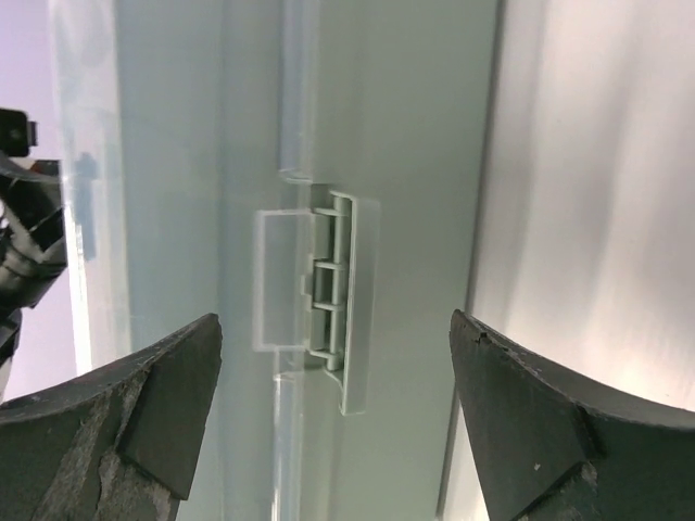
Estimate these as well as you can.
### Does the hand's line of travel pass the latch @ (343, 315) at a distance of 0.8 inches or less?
no

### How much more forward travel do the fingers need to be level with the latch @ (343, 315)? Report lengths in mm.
The latch @ (343, 315) is 30 millimeters ahead.

